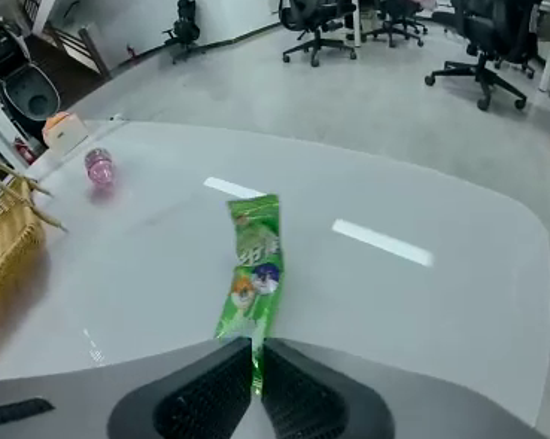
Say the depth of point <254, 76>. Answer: 175.6 centimetres
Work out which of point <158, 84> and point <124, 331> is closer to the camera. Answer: point <124, 331>
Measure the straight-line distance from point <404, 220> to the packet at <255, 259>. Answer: 10.2 centimetres
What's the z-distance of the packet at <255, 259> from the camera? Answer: 13.3 centimetres
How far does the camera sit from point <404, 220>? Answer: 14.2 centimetres
